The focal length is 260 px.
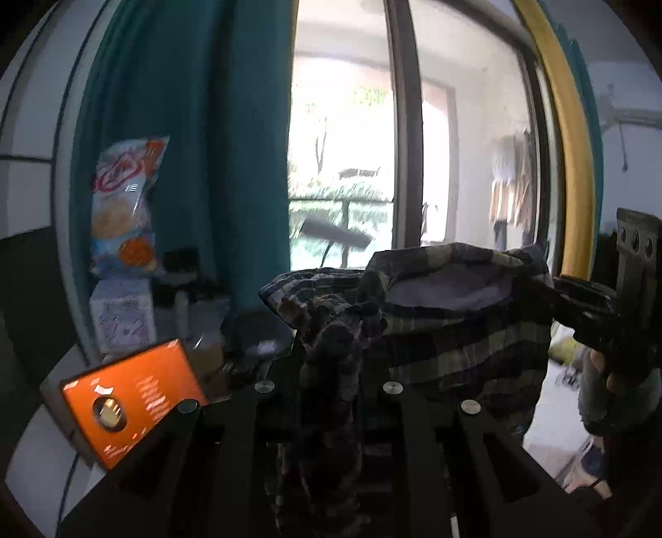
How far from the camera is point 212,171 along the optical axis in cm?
46.0

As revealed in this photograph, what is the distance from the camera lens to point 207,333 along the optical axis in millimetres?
417

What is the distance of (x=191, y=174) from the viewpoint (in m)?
0.472

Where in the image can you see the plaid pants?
(455, 323)

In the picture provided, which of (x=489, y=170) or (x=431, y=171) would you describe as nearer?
(x=489, y=170)

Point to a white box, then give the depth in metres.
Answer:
(122, 319), 0.331 metres

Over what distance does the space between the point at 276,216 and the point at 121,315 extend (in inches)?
14.02

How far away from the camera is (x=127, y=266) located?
1.258ft

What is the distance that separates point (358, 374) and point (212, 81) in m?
0.606

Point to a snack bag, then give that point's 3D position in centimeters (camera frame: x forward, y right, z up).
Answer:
(124, 207), at (37.1, -40.7, 13.0)

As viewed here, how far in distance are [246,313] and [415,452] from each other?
52.2 cm

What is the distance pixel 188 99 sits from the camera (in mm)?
400

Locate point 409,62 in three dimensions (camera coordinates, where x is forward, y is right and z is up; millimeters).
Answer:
(557, 250, 656)

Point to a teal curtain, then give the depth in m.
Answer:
(186, 145), 0.449 m

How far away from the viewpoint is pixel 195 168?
466 mm

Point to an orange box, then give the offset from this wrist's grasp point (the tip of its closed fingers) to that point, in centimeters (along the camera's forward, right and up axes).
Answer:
(128, 393), offset (12.7, -29.8, -14.6)

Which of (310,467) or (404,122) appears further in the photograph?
(404,122)

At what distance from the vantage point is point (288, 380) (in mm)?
91

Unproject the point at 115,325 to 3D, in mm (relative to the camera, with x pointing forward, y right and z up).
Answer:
(321, -376, -93)

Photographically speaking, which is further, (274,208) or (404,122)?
(404,122)

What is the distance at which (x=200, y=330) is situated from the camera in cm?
41.3
